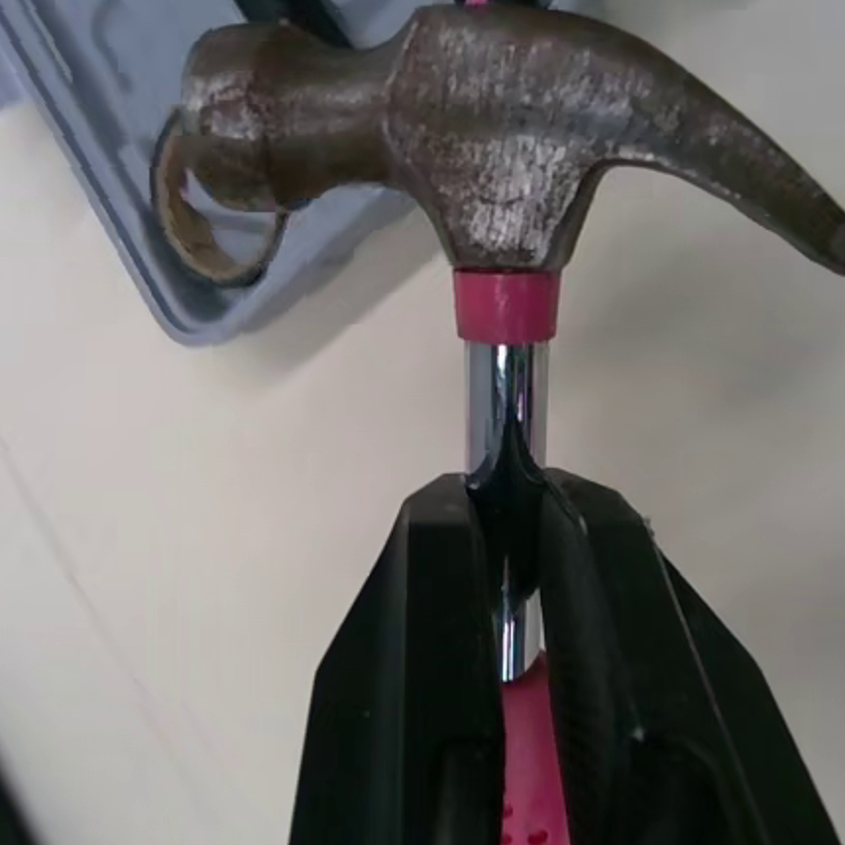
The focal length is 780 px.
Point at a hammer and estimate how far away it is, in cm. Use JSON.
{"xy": [470, 126], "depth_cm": 8.5}
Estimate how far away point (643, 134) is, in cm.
8.1
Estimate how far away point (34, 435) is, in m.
0.24
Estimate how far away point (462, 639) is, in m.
0.07
